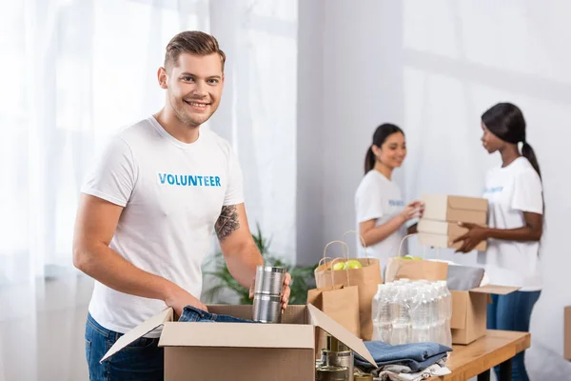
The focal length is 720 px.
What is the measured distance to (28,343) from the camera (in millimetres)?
3168

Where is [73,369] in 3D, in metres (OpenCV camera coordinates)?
(-1.01, 0.85, 3.43)

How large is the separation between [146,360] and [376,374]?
58cm

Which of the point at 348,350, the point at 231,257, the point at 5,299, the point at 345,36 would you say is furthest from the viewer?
the point at 345,36

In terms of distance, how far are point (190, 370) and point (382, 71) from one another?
382cm

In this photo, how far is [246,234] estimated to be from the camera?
2.16m

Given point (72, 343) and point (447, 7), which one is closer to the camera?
point (72, 343)

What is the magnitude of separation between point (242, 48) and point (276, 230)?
4.07 ft

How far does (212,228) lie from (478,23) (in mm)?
3012

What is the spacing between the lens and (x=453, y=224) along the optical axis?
13.1 feet

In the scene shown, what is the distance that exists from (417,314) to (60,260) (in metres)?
1.91

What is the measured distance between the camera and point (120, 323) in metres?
1.91

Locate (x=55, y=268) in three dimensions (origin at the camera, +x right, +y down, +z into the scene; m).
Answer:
(-1.07, 0.36, 3.36)

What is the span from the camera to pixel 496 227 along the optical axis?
13.1 feet

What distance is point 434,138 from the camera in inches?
183

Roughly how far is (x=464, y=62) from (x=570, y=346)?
181cm

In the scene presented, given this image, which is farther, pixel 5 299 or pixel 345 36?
pixel 345 36

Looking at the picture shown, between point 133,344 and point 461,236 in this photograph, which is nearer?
point 133,344

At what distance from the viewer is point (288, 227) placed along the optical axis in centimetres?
489

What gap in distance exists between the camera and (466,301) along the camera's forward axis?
234 cm

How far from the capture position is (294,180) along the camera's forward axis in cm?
492

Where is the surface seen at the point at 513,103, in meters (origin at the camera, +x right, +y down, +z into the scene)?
(1.37, -0.52, 4.32)

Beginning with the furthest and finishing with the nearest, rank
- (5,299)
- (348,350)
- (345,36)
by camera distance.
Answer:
(345,36)
(5,299)
(348,350)
